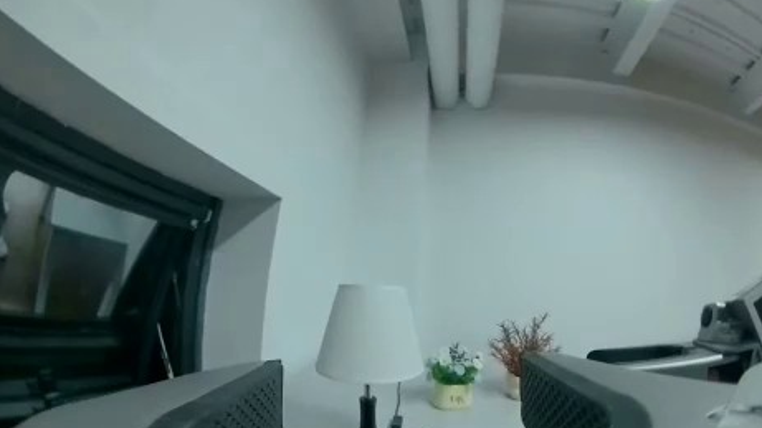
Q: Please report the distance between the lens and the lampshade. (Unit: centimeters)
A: 38.5 centimeters.
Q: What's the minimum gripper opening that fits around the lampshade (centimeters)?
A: 16.3 centimeters.
